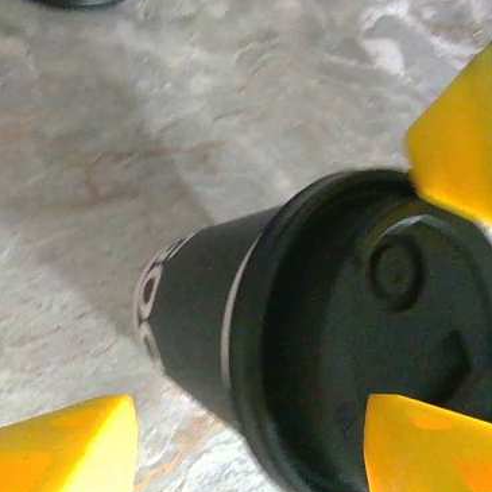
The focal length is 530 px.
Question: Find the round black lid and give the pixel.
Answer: (384, 334)

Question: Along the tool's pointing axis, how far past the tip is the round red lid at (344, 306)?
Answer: No round red lid in view, so I can't say.

